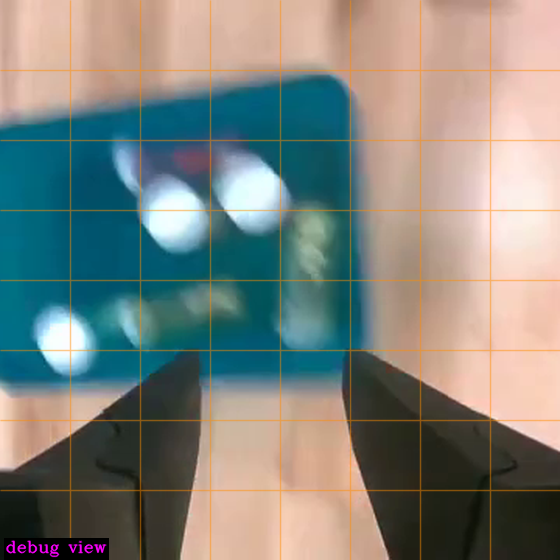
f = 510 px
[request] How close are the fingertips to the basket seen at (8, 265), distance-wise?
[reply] I estimate 9.1 inches.
